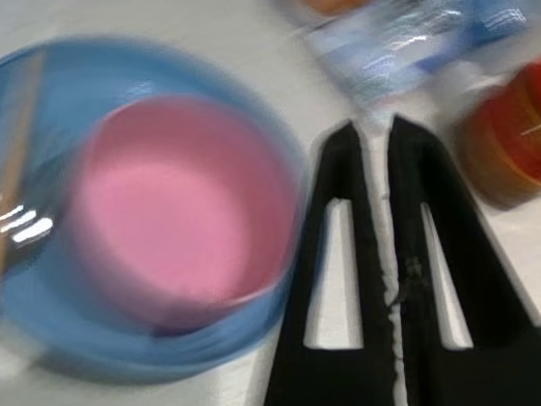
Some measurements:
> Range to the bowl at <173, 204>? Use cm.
~34 centimetres
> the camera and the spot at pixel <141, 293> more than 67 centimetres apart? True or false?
False
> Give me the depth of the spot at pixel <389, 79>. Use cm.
~49 centimetres
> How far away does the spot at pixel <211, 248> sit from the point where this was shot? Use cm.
~34 centimetres
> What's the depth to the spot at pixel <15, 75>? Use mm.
~345 millimetres
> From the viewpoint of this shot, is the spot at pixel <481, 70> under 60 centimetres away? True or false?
True
